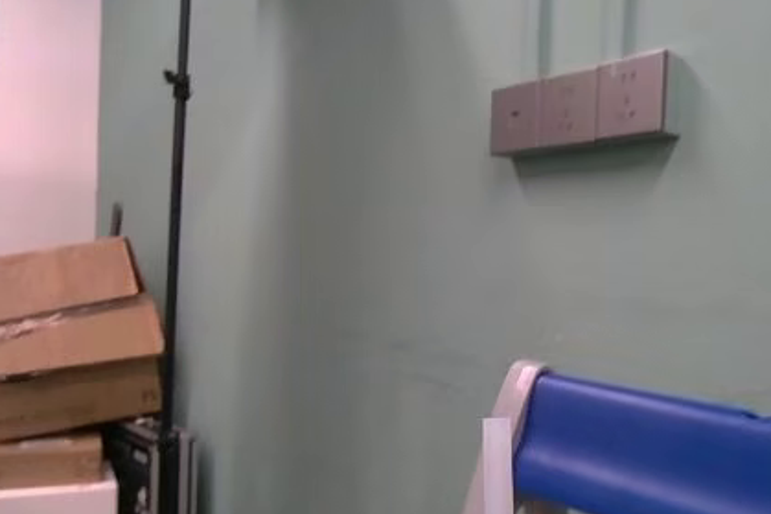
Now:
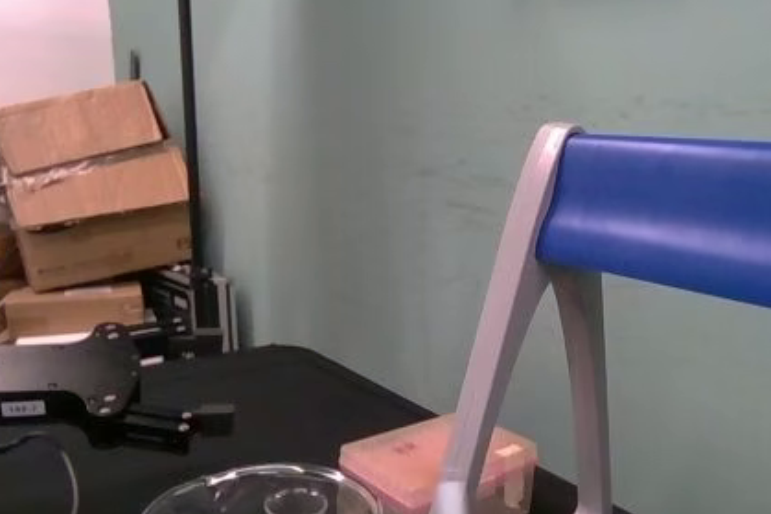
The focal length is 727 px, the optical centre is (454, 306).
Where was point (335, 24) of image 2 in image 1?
[317, 202]
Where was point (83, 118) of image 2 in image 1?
[61, 272]
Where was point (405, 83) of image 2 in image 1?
[381, 261]
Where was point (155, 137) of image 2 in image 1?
[131, 291]
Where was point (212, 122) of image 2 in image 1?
[189, 279]
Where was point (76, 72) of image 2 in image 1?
[57, 221]
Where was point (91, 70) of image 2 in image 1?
[71, 217]
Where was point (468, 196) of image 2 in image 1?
[438, 372]
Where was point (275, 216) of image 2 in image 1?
[245, 375]
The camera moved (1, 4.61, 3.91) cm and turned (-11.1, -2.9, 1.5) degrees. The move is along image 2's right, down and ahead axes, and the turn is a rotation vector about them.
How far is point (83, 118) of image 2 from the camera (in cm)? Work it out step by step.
In image 1: (61, 272)
Lens distortion: small
Corrected for the turn = (61, 272) rotated by (11.1, 2.9, -1.5) degrees = (95, 141)
Shift in y = 141 - 118 = 23 px
Pixels from centre = 141 - 306 = -165 px
Depth = (focal length × move down - pixels from centre × move ahead) / shift = (727 × 4.61 - (-165) × 3.91) / 23 = (3351.47 - (-645.15)) / 23 = 3996.62 / 23 = 173.8 cm
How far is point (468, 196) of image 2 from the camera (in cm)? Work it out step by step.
In image 1: (438, 372)
Lens distortion: small
Corrected for the turn = (438, 372) rotated by (11.1, 2.9, -1.5) degrees = (475, 231)
Shift in y = 231 - 196 = 35 px
Pixels from centre = 231 - 306 = -75 px
Depth = (focal length × move down - pixels from centre × move ahead) / shift = (727 × 4.61 - (-75) × 3.91) / 35 = (3351.47 - (-293.25)) / 35 = 3644.72 / 35 = 104.1 cm
